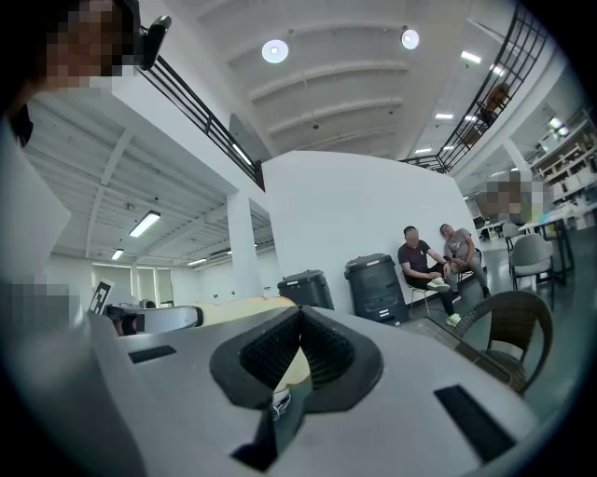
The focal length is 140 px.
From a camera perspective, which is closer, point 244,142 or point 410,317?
point 410,317

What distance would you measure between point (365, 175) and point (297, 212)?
150.3cm

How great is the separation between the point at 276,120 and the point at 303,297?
571.5 centimetres

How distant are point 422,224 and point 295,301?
245.6 cm

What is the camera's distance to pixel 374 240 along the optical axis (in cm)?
219.9

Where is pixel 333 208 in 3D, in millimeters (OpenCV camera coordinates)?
(630, -556, 2470)

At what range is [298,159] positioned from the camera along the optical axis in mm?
2846

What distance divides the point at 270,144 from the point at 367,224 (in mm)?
4494

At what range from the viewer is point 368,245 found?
87.16 inches

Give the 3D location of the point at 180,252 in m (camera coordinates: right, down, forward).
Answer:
(-4.426, 0.490, 4.389)

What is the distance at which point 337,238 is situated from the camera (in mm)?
2371

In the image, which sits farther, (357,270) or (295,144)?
(295,144)

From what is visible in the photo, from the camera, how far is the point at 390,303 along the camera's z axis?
1.30 metres

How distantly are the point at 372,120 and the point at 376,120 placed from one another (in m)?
0.18

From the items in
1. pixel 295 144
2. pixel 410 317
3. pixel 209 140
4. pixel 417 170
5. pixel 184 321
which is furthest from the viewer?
pixel 295 144

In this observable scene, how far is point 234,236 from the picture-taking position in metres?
1.75

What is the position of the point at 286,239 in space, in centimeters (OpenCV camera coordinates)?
(-21.6, 1.7, 260.7)

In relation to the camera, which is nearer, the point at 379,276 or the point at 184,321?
the point at 184,321

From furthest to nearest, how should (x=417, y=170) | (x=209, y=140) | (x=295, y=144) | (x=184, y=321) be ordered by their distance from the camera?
(x=295, y=144)
(x=417, y=170)
(x=209, y=140)
(x=184, y=321)

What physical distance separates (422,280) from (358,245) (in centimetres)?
109.9

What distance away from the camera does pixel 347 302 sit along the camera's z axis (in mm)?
2147

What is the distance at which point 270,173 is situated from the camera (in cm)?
297.1

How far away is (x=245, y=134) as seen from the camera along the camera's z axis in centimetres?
403.5
